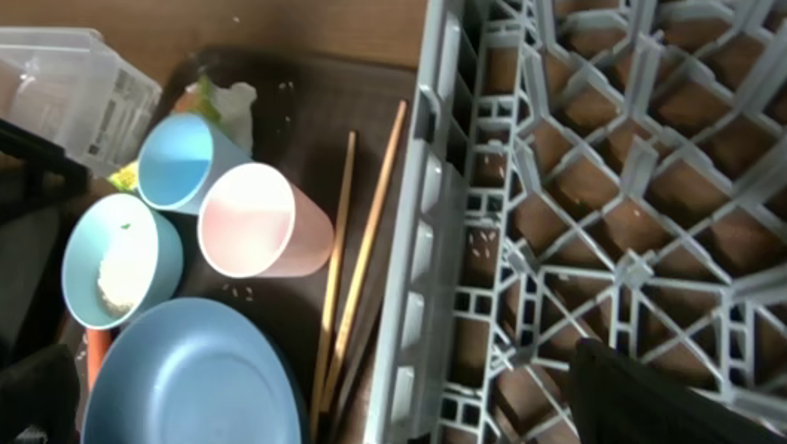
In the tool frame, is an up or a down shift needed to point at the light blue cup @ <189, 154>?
Move the gripper down.
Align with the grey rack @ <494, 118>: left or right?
Should be right.
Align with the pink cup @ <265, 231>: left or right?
Should be left.
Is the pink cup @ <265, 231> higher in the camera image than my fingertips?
Yes.
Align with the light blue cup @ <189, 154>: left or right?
Should be left.
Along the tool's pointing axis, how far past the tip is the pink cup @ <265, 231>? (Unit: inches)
About 9 inches along the axis.
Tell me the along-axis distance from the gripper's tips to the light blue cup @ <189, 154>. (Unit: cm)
Around 31 centimetres to go.
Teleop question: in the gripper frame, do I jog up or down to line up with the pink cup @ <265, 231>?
You'd move down.
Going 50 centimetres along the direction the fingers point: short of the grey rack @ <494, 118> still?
No.
